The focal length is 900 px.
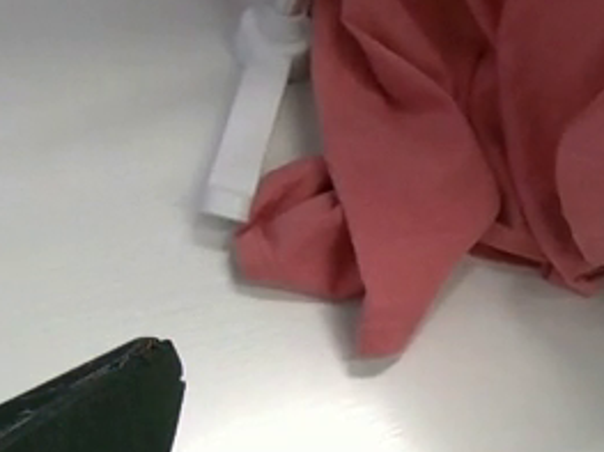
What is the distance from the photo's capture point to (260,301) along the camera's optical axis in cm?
52.9

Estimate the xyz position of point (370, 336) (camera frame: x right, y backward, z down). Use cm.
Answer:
(4.0, -51.6, 6.3)

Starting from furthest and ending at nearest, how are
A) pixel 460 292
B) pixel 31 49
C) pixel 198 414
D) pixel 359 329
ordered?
pixel 31 49 > pixel 460 292 > pixel 359 329 > pixel 198 414

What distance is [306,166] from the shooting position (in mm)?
593

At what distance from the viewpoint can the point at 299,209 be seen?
1.844 feet

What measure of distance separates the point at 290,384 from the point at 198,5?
318mm

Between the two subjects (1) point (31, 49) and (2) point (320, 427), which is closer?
(2) point (320, 427)

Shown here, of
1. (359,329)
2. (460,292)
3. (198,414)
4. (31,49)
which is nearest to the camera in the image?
(198,414)

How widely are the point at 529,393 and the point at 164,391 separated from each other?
0.413 metres

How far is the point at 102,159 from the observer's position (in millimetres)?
574

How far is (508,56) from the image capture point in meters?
0.561

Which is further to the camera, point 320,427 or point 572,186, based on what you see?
point 572,186

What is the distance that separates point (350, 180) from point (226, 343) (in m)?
0.129

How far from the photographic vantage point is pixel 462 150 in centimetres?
58.6

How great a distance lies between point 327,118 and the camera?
0.597 meters

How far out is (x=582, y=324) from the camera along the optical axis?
56.7 centimetres

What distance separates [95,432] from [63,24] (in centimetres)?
55.9

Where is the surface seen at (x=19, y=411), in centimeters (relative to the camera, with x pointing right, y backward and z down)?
(-3.3, -11.5, 2.2)

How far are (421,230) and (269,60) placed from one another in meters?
0.171

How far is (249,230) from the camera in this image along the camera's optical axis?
55.4 centimetres

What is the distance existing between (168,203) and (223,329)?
93mm

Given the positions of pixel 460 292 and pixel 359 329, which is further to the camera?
pixel 460 292

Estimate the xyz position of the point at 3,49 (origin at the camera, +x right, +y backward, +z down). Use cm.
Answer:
(-18.5, -61.7, -11.1)
